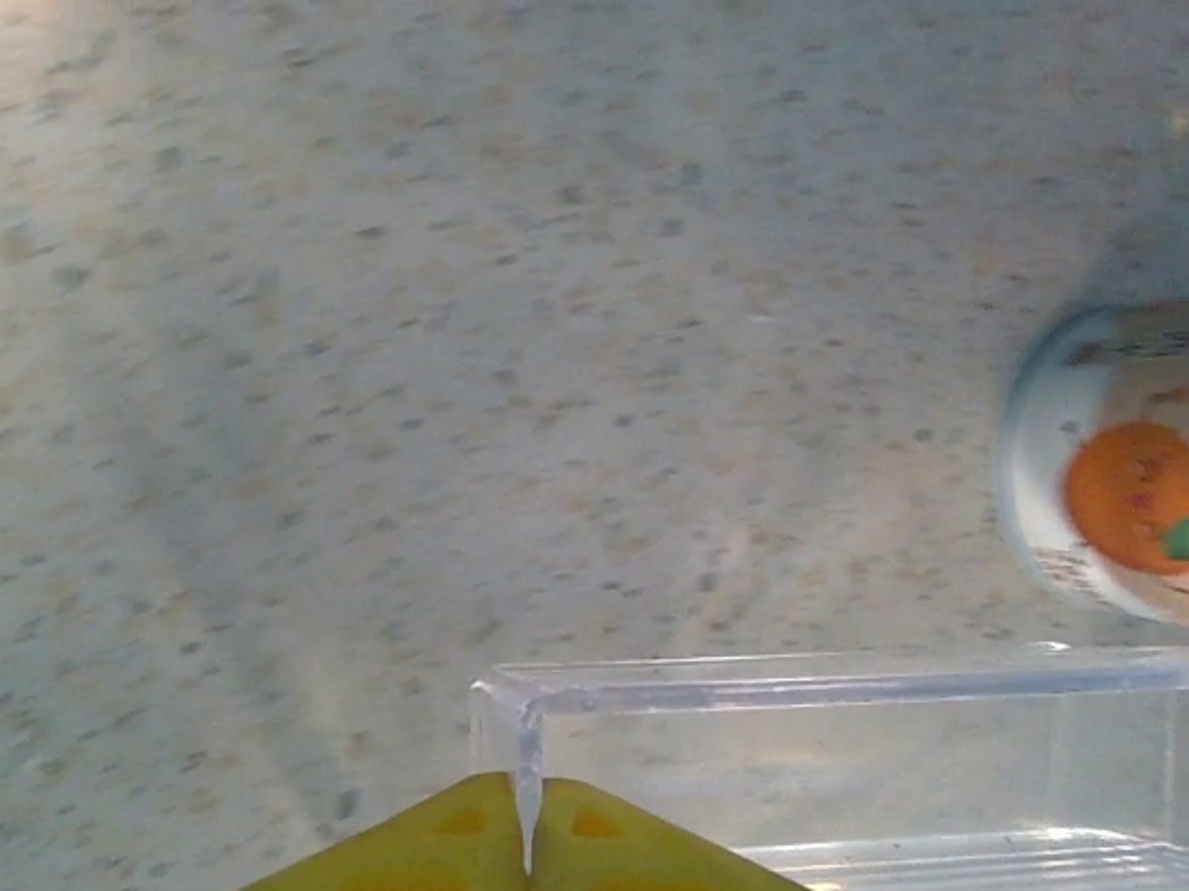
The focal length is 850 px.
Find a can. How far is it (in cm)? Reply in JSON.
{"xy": [1107, 421], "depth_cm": 17.2}
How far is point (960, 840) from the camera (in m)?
0.20
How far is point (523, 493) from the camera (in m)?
0.17
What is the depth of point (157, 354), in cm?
14.5
